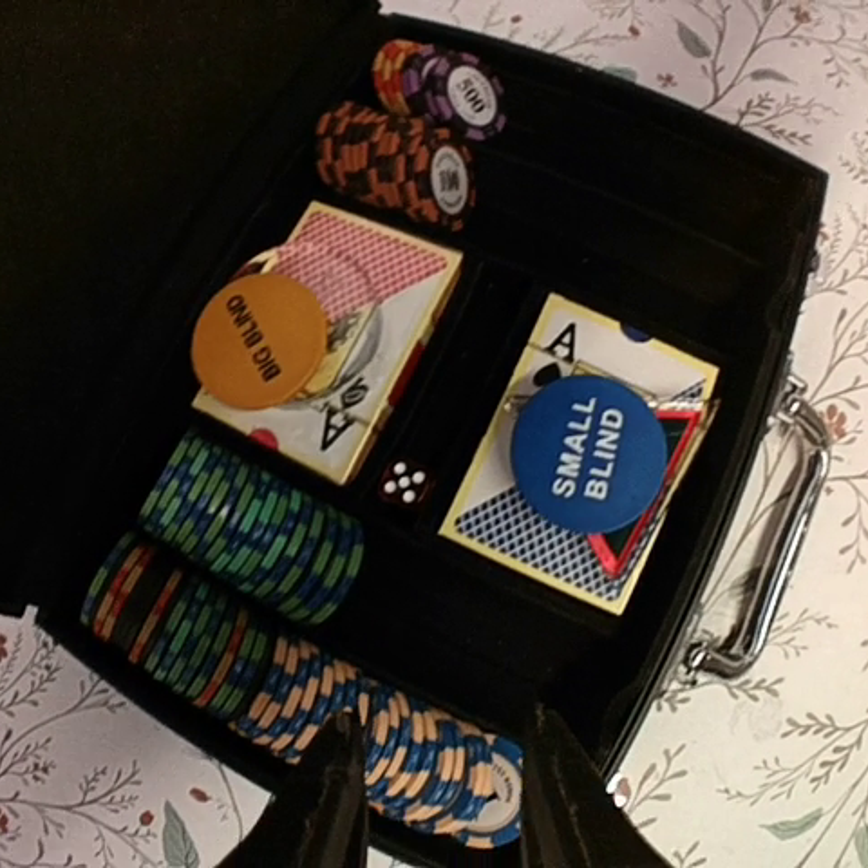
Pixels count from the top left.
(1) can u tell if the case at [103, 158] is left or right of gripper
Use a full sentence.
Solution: For alignment with the case, the direction of travel is left.
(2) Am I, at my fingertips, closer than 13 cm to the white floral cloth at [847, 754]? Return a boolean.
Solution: false
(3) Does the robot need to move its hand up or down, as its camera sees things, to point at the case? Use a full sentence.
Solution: In the gripper's camera frame, the direction toward the case is up.
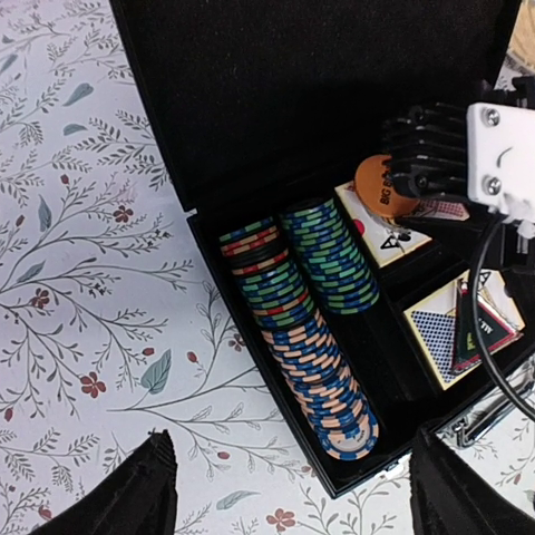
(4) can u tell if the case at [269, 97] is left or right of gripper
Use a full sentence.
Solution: For alignment with the case, the direction of travel is left.
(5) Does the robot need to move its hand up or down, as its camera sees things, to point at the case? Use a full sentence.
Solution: In the gripper's camera frame, the direction toward the case is up.
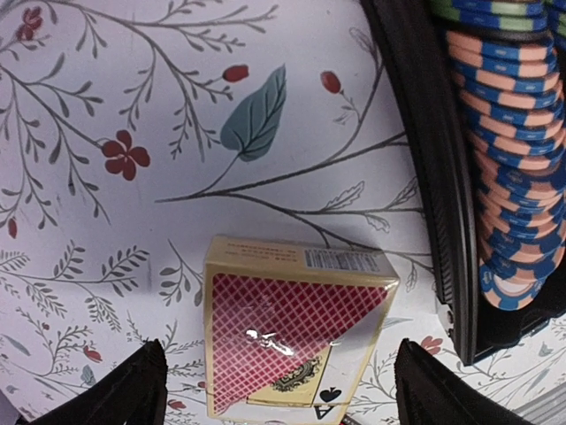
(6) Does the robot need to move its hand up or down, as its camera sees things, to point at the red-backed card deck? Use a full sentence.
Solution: In the gripper's camera frame, the direction toward the red-backed card deck is up.
